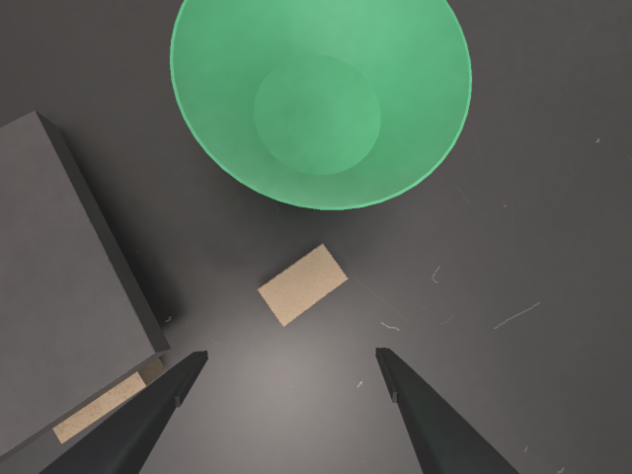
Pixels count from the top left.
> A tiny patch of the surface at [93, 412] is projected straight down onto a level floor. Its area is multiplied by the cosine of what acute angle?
around 0°
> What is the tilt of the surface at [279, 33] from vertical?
around 37°
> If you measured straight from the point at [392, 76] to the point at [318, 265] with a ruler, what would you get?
around 16 cm
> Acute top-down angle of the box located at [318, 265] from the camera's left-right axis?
around 36°
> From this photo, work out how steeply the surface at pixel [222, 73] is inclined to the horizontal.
around 54°
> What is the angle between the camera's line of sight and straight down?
around 9°
